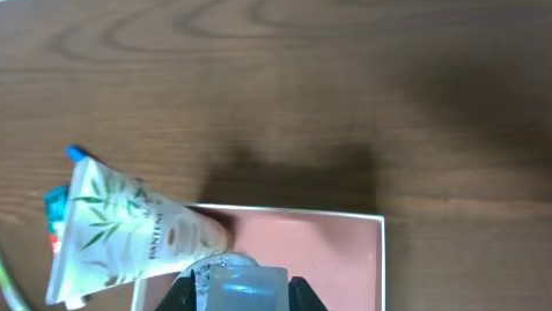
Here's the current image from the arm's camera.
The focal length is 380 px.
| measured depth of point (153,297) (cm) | 30.6 |
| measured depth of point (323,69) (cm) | 40.6 |
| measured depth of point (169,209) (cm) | 26.2 |
